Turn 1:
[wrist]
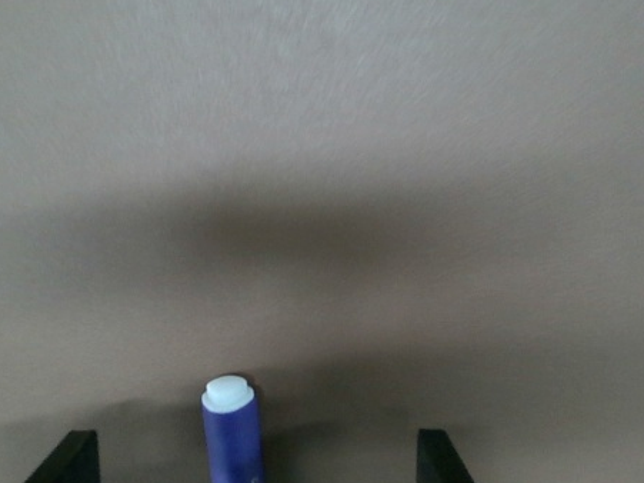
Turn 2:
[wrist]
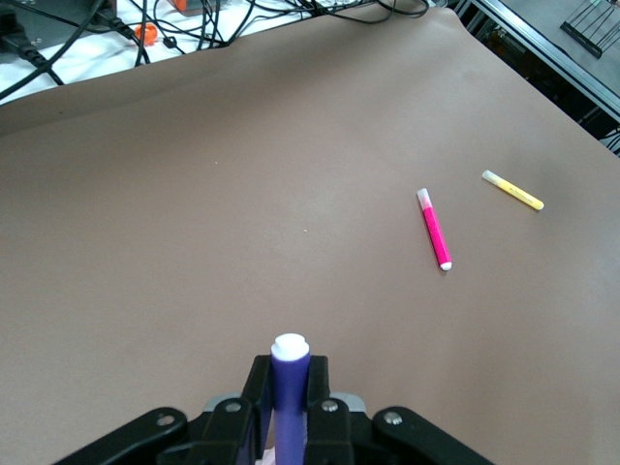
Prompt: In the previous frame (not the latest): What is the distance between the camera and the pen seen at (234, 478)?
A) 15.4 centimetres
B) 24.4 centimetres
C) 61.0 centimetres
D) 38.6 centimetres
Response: A)

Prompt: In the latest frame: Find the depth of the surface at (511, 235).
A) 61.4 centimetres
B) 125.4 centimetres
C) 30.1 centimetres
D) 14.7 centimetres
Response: A)

